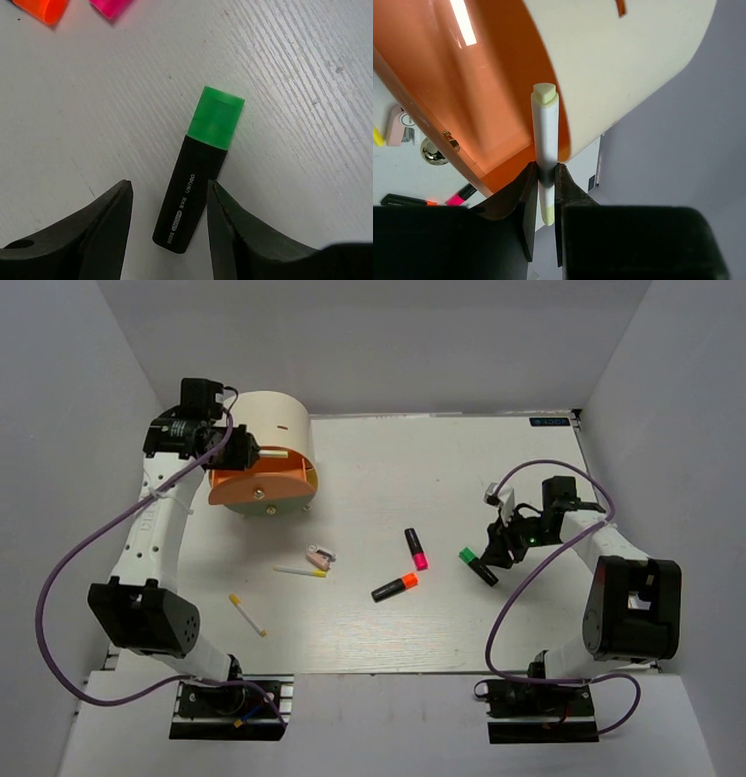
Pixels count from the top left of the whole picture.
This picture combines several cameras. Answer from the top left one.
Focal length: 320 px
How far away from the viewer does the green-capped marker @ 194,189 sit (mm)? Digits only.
192
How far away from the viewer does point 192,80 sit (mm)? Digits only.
204
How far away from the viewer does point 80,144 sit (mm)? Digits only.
223
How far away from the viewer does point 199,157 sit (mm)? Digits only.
190
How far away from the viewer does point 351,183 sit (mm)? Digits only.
183
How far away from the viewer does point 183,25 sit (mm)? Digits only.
204
